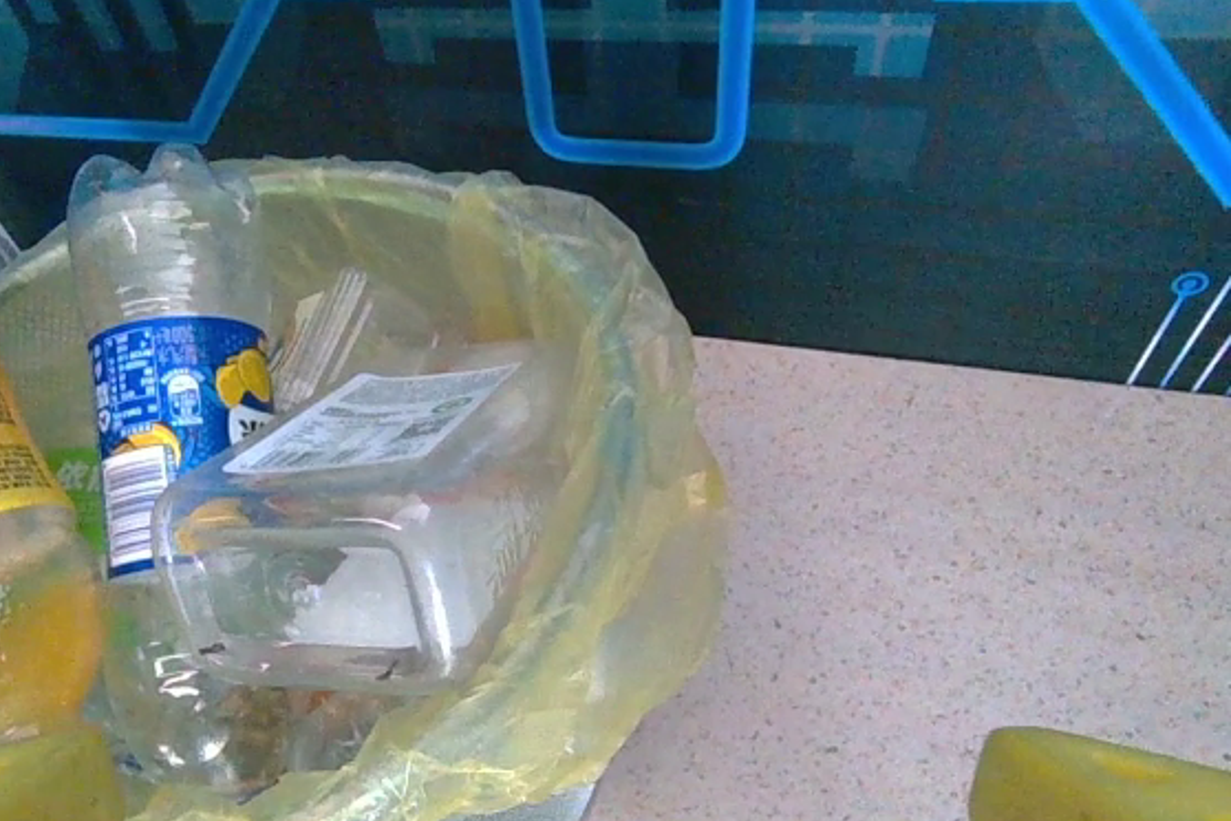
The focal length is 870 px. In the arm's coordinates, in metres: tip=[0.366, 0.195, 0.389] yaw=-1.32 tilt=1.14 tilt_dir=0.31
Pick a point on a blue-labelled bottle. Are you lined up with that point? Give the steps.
Blue-labelled bottle: at (153, 389)
Where the gripper would land if it went straight down: below the picture
Offset right in the picture ≈ -0.129 m
Offset up in the picture ≈ 0.150 m
Picture right, in the arm's axes = (cos(yaw), sin(yaw)) = (cos(-1.32), sin(-1.32)) = (0.248, -0.969)
Picture up, in the arm's axes = (-sin(yaw), cos(yaw)) = (0.969, 0.248)
Move = offset right × picture right + offset up × picture up = -0.129 × (0.248, -0.969) + 0.150 × (0.969, 0.248) = (0.113, 0.162) m
Target = tip + move = (0.366, 0.195) + (0.113, 0.162) = (0.479, 0.357) m
Length of the move = √(0.113² + 0.162²) = 0.198 m
Lined up (within 0.02 m)? 0.198 ≥ 0.02, so no
